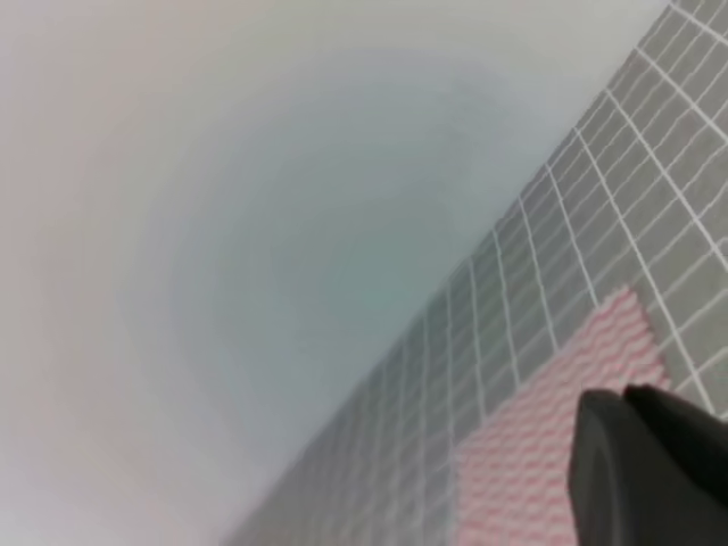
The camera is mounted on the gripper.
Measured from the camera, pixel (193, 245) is 85 cm away.
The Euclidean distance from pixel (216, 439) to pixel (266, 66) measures 57 cm.
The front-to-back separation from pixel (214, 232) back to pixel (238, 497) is 27 cm.
